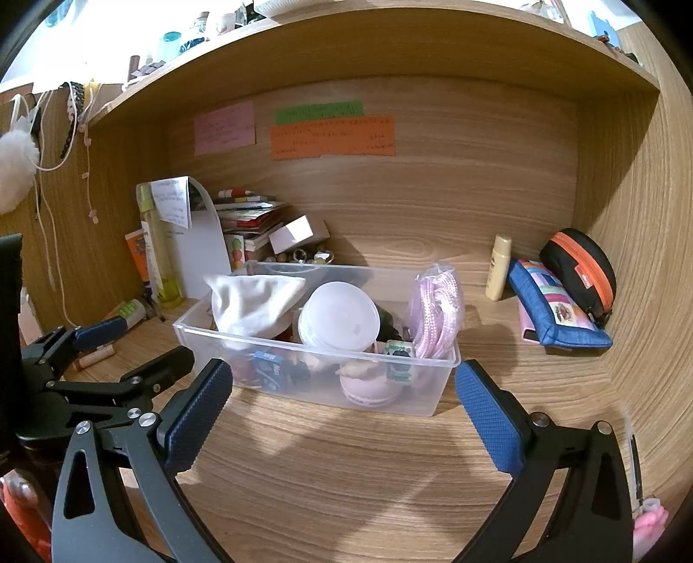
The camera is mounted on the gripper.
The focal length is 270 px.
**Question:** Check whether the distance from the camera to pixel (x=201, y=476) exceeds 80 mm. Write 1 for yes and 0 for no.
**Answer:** 1

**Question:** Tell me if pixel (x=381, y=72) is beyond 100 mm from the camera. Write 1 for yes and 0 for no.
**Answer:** 1

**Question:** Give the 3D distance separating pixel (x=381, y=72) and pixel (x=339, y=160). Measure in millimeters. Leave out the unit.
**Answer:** 158

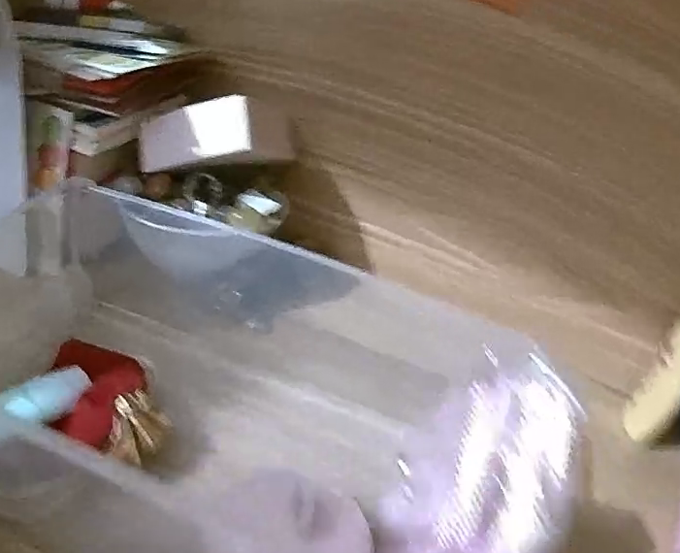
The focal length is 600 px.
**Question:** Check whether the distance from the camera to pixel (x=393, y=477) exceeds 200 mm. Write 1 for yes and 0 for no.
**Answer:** 1

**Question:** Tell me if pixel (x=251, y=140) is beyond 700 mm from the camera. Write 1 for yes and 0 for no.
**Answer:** 0

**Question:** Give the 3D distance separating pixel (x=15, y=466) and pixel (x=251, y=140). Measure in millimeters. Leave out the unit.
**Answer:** 220

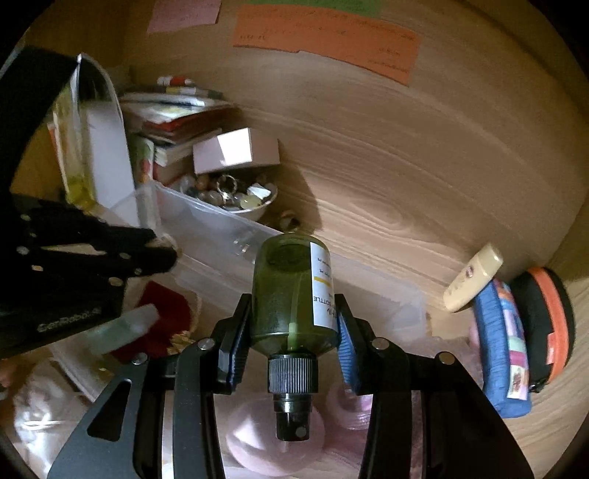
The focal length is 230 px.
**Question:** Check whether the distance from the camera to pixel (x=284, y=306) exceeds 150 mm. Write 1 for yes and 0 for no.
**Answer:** 0

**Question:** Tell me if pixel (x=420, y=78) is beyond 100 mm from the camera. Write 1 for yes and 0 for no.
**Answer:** 1

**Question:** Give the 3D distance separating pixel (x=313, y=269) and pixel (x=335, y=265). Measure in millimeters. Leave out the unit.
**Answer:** 69

